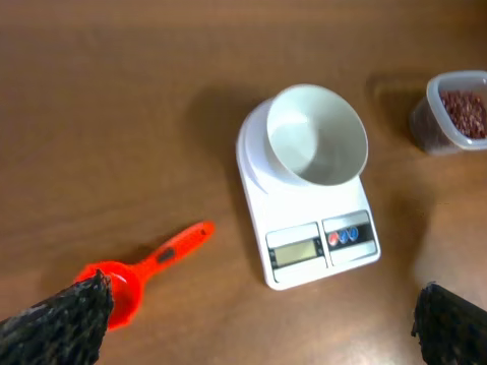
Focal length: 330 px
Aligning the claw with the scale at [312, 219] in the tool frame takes 2.0 inches to the right and 5.4 inches down.
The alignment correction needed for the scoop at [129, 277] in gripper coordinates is 5.0 inches to the left and 5.5 inches down.
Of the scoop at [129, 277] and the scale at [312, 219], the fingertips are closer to the scoop.
